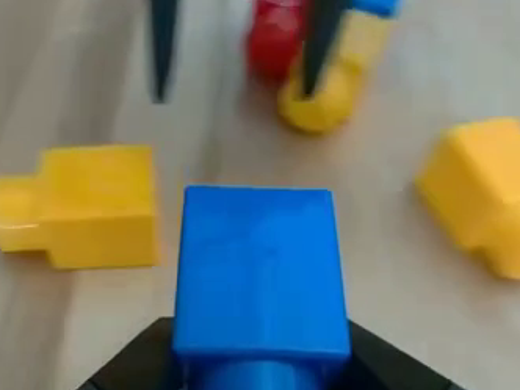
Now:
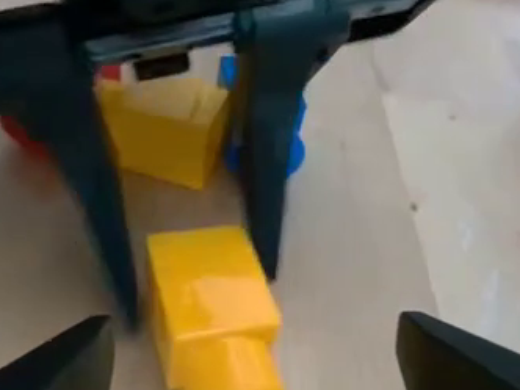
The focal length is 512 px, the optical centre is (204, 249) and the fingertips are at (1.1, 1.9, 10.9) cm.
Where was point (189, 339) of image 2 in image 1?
[512, 203]
